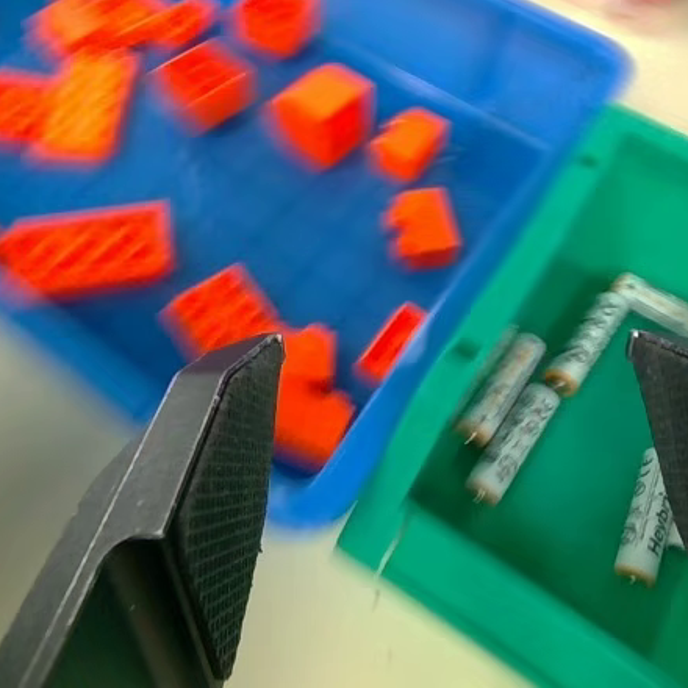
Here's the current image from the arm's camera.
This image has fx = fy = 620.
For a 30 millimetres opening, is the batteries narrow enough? Yep
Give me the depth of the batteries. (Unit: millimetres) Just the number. 232
